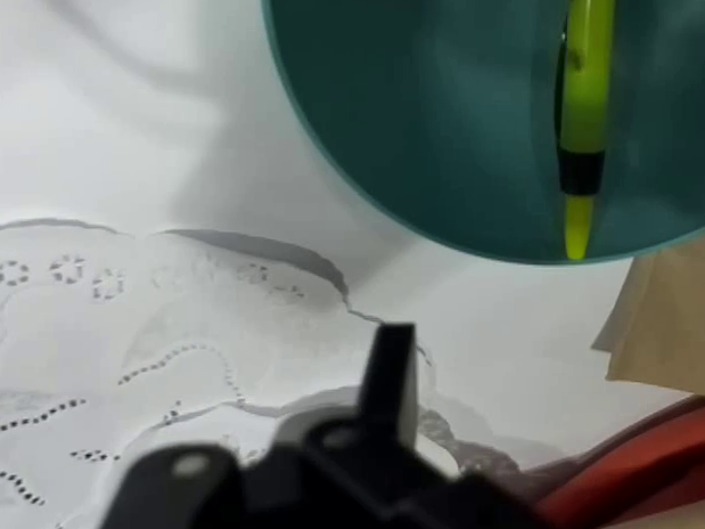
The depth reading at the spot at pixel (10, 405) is 344 millimeters.
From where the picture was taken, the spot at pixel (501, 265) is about 333 millimeters away.
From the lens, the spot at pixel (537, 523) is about 89 millimeters away.
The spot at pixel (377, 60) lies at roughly 241 millimeters from the camera.
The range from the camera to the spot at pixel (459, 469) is 403 millimeters.
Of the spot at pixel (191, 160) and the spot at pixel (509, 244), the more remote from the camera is the spot at pixel (191, 160).
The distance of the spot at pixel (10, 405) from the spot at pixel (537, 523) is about 297 millimeters.
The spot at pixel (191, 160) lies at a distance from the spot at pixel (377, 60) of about 85 millimeters.
